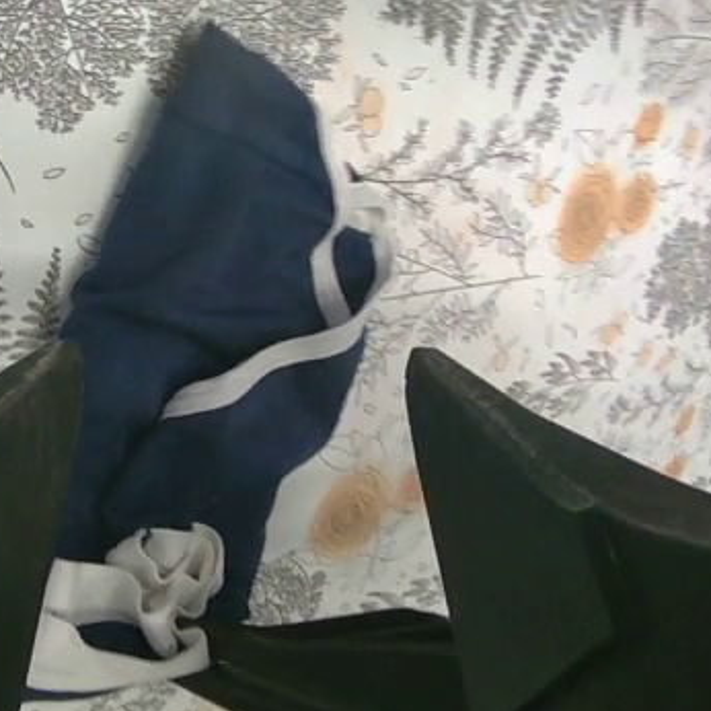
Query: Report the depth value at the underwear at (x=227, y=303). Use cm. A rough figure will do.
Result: Approximately 24 cm.
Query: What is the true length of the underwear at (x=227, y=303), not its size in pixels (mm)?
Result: Approximately 176 mm.
